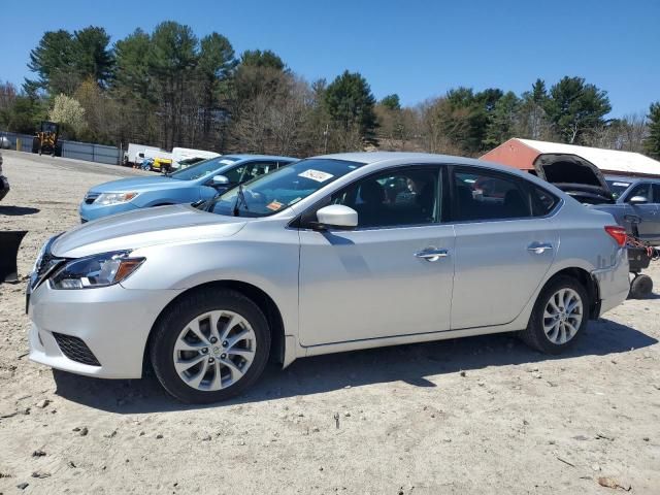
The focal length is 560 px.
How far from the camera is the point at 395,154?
15.5 ft

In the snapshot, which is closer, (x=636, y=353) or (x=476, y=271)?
(x=476, y=271)

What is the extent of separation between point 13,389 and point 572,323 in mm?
4473

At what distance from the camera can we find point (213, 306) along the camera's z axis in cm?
350

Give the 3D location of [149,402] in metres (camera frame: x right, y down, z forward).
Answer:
(-1.16, 1.00, 3.59)

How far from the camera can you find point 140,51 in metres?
71.1

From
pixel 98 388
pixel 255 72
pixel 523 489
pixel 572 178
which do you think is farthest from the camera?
pixel 255 72

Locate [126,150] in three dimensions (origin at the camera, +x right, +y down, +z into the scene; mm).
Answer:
(-24537, -11741, 67125)

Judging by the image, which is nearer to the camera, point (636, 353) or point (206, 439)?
point (206, 439)

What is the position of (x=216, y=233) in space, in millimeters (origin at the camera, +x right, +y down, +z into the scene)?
(-734, -90, 3590)

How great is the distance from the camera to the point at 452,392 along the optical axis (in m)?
4.08

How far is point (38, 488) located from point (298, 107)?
202 feet

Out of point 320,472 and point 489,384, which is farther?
point 489,384

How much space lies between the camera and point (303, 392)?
12.8 feet

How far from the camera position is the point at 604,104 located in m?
69.8

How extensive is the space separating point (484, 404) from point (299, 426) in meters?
1.36

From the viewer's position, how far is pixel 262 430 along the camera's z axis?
11.0ft

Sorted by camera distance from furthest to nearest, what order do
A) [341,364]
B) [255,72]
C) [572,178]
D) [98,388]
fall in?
[255,72] → [572,178] → [341,364] → [98,388]

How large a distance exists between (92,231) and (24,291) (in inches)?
99.6

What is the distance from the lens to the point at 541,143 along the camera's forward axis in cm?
3178

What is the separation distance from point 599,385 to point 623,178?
11832 millimetres

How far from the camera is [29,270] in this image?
671 centimetres

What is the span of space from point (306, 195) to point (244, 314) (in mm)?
974
